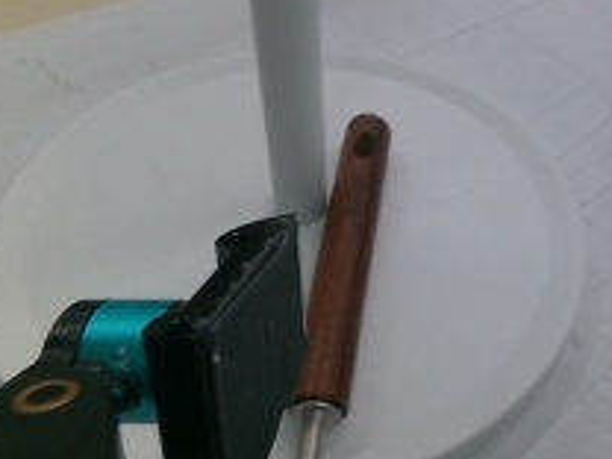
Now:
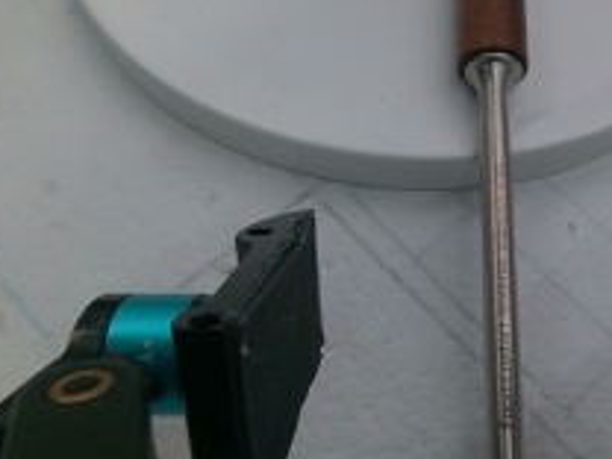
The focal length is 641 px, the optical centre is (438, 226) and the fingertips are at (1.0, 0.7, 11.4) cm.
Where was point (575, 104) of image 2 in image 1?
[399, 435]
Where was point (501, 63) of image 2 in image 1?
[321, 411]
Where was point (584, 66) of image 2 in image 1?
[411, 397]
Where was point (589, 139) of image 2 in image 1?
out of view
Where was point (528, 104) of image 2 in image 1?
[351, 438]
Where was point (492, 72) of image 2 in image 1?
[313, 418]
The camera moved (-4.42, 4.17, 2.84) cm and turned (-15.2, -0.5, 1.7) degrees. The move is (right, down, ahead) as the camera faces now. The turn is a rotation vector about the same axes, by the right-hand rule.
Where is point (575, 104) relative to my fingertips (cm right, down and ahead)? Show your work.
Match in image 1: (399, 435)
Lens distortion: small
With the camera's turn undone = (399, 435) rotated by (15.2, 0.5, -1.7) degrees = (410, 259)
Disparity in x = 410 - 575 = -165 px
Pixels from centre = 410 - 438 = -28 px
Depth = (focal length * move right - pixels from centre * move ahead) / disparity = (641 * (-4.42) - (-28) * 2.84) / (-165) = (-2833.22 - (-79.52)) / (-165) = -2753.7 / (-165) = 16.7 cm
Right of the camera = (x - centre x) * depth / focal length = (575 - 438) * 16.7 / 641 = 3.6 cm
Down from the camera = (y - centre y) * depth / focal length = (104 - 226) * 16.7 / 641 = -3.2 cm
Offset = (right, down, depth) - fingertips = (3.6, -3.2, 16.7) - (1.0, 0.7, 11.4) = (2.6, -3.9, 5.3) cm
Between the fingers? no
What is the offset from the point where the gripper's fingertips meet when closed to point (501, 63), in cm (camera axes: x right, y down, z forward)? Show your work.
Match in image 1: (321, 411)
Lens distortion: small
With the camera's turn undone = (321, 411) rotated by (15.2, 0.5, -1.7) degrees = (334, 239)
Disparity in y = 239 - 63 = 176 px
Pixels from centre = 239 - 226 = 13 px
Depth = (focal length * move down - pixels from centre * move ahead) / disparity = (641 * 4.17 - 13 * 2.84) / 176 = (2672.97 - 36.92) / 176 = 2636.05 / 176 = 15.0 cm
Right of the camera = (x - centre x) * depth / focal length = (501 - 438) * 15.0 / 641 = 1.5 cm
Down from the camera = (y - centre y) * depth / focal length = (63 - 226) * 15.0 / 641 = -3.8 cm
Offset = (right, down, depth) - fingertips = (1.5, -3.8, 15.0) - (1.0, 0.7, 11.4) = (0.5, -4.5, 3.6) cm
Between the fingers? no
